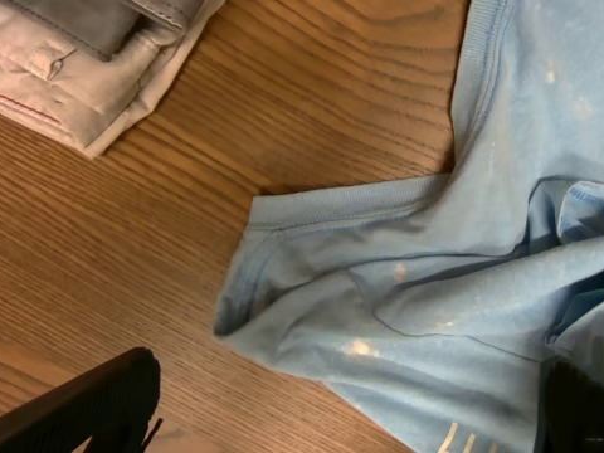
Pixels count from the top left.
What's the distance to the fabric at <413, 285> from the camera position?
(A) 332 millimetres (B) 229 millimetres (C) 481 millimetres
(B)
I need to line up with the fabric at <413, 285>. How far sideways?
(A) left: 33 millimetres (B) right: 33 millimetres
(B)
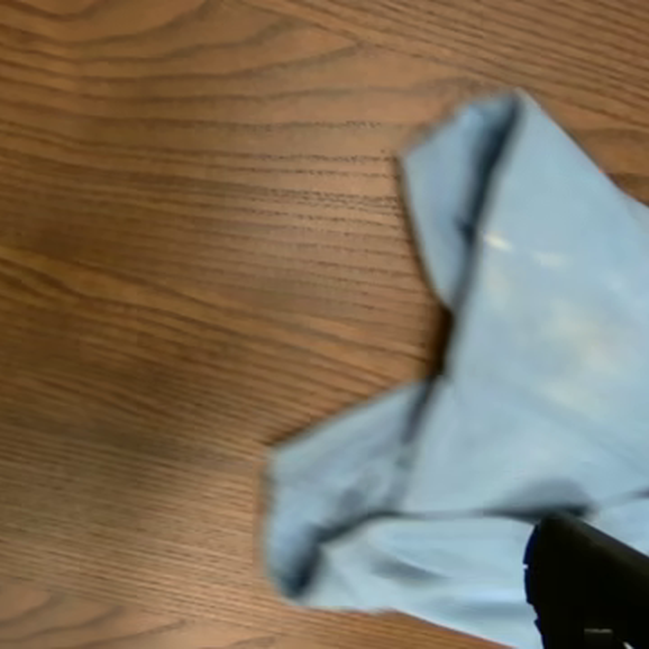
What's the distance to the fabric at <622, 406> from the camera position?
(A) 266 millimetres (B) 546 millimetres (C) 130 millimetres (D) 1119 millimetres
(A)
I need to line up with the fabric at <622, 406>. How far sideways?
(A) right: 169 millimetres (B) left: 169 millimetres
(A)
